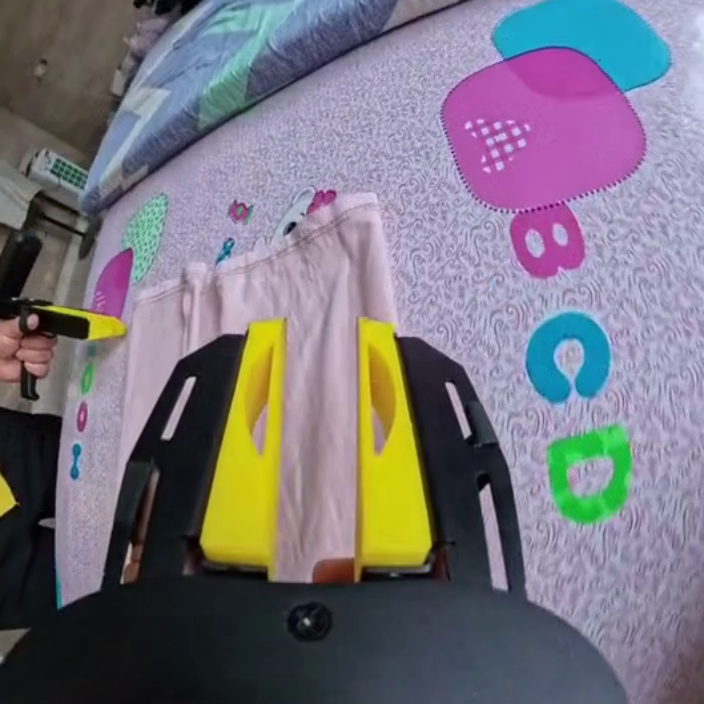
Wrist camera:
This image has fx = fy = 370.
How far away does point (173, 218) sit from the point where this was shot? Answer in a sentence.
It's about 404 millimeters away.
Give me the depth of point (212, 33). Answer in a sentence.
I'd say 431 millimeters.
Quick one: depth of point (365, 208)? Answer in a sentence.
Point (365, 208) sits about 255 millimeters away.
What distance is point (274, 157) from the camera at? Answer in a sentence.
It's 332 millimeters away.
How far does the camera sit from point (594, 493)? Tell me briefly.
Depth: 151 millimeters.
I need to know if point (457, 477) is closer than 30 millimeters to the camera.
Nope.
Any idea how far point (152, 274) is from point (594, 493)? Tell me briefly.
~453 millimeters
